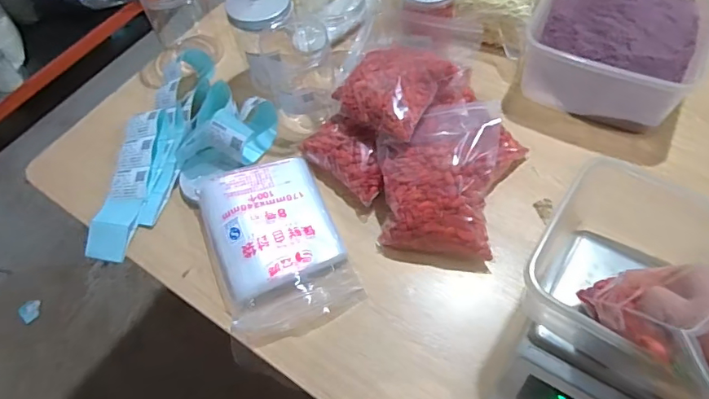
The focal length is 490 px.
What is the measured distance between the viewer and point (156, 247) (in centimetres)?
68.8

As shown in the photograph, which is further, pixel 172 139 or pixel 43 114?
pixel 43 114

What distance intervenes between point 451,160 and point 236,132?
0.982 feet

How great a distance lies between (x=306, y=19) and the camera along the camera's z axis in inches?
31.08

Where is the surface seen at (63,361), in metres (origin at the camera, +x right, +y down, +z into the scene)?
(-0.814, 0.452, 1.381)

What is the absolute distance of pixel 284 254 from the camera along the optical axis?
62.8cm

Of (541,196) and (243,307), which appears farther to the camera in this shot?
(541,196)

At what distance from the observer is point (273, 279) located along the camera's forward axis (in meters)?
0.614

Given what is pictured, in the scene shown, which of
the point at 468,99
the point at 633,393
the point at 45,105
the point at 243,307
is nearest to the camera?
the point at 633,393

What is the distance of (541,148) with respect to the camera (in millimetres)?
731

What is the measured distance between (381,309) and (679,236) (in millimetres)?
386

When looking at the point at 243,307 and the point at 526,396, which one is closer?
the point at 526,396

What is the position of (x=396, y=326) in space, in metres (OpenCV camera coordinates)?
(0.053, 0.160, 0.621)

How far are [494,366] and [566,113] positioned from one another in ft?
1.340

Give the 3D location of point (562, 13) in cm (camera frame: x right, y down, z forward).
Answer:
(34.4, -30.8, 81.7)

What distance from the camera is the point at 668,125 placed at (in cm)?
74.1

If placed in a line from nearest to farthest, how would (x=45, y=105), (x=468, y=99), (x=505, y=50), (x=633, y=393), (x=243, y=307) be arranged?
(x=633, y=393) → (x=243, y=307) → (x=468, y=99) → (x=505, y=50) → (x=45, y=105)

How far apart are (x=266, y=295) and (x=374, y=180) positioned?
0.211m

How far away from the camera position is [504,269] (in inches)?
25.28

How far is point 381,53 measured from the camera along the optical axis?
0.701 metres

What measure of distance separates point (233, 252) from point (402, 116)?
0.921 feet

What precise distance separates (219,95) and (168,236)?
0.741 feet

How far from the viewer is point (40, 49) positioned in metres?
1.745
